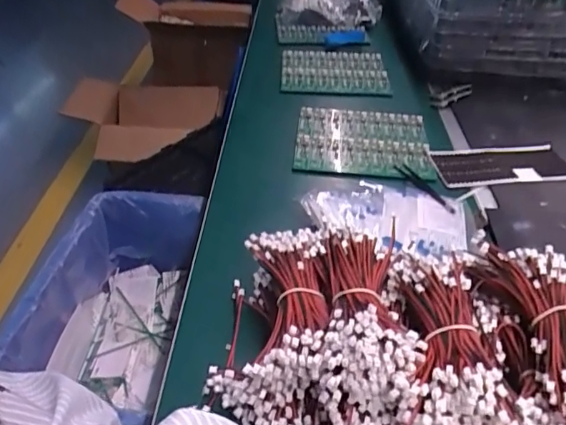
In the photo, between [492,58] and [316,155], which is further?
[492,58]

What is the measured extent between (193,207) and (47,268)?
24.6 centimetres

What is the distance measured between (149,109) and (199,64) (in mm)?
242

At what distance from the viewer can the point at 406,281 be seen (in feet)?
1.422

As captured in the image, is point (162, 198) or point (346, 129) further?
point (162, 198)

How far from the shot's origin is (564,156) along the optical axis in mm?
724

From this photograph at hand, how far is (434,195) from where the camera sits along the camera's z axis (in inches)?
25.41

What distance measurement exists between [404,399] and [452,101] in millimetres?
637

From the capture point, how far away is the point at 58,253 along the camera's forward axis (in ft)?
2.461

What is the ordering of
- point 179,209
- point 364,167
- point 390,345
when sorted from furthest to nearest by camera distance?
point 179,209 > point 364,167 > point 390,345

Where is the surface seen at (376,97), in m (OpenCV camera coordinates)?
(0.163, -0.201, 0.870)

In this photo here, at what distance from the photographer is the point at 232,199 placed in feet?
2.282

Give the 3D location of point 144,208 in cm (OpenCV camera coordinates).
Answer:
(-24.5, -0.6, 88.0)

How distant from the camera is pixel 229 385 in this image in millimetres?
418

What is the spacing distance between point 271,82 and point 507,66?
428mm

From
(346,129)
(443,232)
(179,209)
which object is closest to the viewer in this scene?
(443,232)

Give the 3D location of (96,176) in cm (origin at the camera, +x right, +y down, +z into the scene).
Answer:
(-57.1, -11.0, 152.9)

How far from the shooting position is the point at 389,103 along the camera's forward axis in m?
0.854

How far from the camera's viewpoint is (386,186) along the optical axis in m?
0.663

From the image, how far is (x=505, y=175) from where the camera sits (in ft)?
2.259

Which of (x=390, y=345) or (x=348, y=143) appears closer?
(x=390, y=345)

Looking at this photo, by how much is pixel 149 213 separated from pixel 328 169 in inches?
13.91

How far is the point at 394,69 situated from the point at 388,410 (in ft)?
2.438
